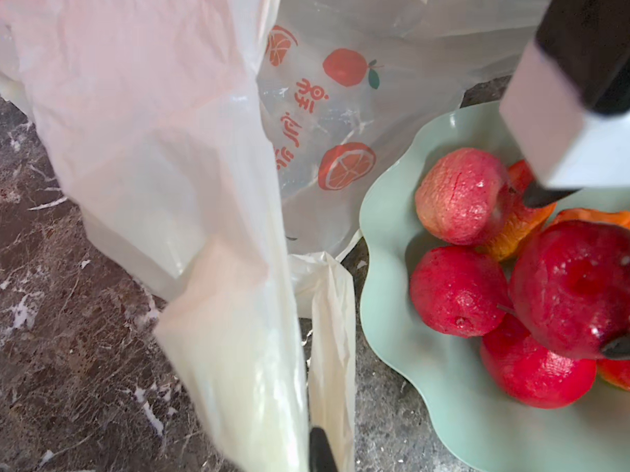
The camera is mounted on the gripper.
Q: Compared with point (132,19), is point (143,403) farther from the camera?
A: Yes
Q: Give me the direct distance from point (118,341) to point (588,74). Answer in centimetres.
A: 31.5 cm
Q: I want to know how far point (255,73) is from point (143,403). Answer in centimetres.
A: 25.6 cm
Q: In this picture, how far from the camera is point (68,455), in centimetres?
A: 25.0 cm
Q: What's the camera depth reading for point (475,112), in centimetres?
A: 24.7 cm
Q: Estimate the camera's range to point (588,74). Answer in centimetres.
A: 6.6 cm
